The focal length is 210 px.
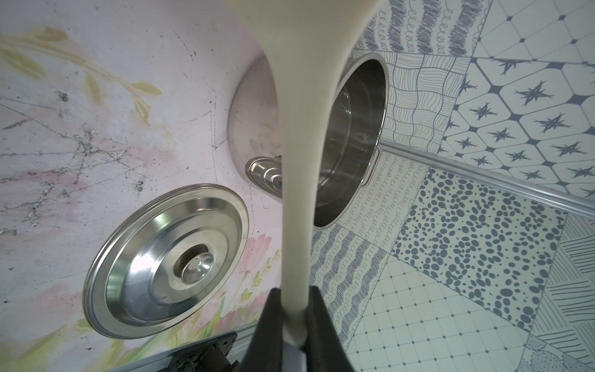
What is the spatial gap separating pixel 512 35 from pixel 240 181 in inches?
20.15

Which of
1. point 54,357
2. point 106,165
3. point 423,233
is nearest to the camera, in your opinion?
point 106,165

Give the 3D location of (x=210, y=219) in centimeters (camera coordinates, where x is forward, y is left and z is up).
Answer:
(36.2, 14.4, -6.2)

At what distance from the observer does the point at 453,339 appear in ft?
1.839

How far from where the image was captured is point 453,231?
64.9 centimetres

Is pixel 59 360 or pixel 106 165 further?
pixel 59 360

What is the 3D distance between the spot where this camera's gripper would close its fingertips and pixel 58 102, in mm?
260

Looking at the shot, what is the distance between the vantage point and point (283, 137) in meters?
0.064

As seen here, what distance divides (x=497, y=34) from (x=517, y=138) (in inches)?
11.10

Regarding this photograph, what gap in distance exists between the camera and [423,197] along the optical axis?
0.718m

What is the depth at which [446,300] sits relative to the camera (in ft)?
1.952

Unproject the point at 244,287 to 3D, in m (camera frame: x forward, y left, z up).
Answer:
(0.546, 0.129, -0.261)

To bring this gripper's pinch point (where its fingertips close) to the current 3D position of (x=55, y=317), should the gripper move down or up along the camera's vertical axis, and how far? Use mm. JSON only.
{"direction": "down", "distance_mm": 101}

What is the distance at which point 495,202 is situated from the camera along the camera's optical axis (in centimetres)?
63.4

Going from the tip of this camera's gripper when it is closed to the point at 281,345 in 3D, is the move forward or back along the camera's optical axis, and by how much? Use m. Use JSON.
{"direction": "back", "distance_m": 0.027}

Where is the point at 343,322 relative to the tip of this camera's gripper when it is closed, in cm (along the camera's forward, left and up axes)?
(58.4, -16.4, -38.3)

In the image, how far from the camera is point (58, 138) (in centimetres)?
19.6

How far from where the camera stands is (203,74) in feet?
0.909

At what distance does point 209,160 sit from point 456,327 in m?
0.744

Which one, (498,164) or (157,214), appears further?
(498,164)

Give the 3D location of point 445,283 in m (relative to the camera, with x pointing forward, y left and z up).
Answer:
(0.610, -0.446, -0.283)

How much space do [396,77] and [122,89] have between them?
1.836ft

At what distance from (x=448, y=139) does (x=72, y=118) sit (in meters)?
0.796

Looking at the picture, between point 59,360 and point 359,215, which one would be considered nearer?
point 59,360

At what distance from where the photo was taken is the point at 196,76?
272 millimetres

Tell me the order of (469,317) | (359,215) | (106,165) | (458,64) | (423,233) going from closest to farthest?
(106,165), (458,64), (469,317), (423,233), (359,215)

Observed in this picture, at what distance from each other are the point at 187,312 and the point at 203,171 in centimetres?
27.3
